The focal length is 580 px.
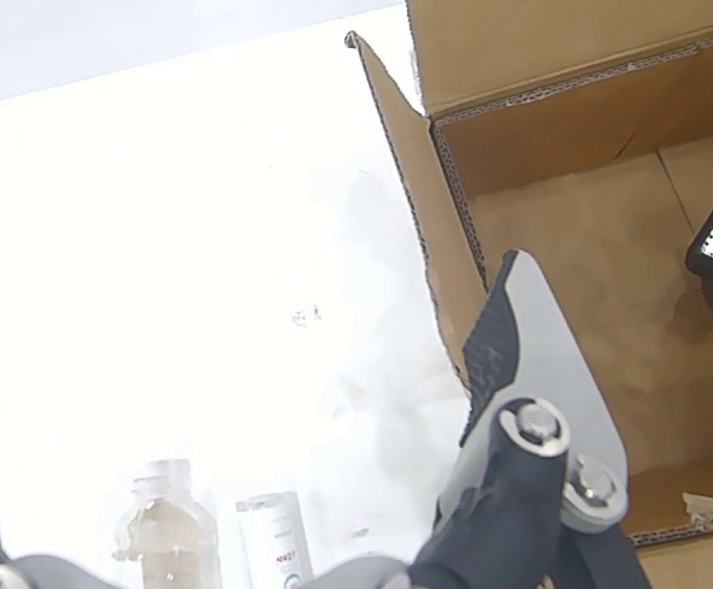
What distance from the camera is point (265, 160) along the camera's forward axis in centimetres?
51.9

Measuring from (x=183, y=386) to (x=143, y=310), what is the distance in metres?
0.078

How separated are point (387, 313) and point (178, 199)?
8.43 inches

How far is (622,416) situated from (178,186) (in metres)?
0.395

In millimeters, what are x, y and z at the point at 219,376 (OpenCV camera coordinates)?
(-113, 70, 486)

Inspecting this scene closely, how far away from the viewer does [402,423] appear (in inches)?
18.61

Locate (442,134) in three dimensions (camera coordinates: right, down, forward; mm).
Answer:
(51, -96, 357)

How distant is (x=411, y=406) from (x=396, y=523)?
0.085m

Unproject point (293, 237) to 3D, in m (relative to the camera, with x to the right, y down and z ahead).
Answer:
(-0.054, -0.049, 0.505)

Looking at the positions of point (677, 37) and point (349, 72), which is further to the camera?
point (349, 72)

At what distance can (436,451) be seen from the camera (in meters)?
0.468

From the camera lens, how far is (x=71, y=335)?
0.499 m

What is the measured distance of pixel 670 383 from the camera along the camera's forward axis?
1.525 feet

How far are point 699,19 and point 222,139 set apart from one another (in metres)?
0.361

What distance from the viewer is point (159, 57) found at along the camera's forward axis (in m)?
1.226

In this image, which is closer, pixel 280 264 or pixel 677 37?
pixel 677 37

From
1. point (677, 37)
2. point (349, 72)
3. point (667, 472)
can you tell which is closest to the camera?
point (677, 37)

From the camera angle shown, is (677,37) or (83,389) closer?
(677,37)

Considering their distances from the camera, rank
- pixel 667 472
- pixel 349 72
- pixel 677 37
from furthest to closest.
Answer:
pixel 349 72 > pixel 667 472 > pixel 677 37

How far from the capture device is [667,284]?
47.8cm

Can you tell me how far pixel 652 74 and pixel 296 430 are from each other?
1.117 feet

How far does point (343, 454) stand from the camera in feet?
1.544

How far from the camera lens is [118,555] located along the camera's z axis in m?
0.464
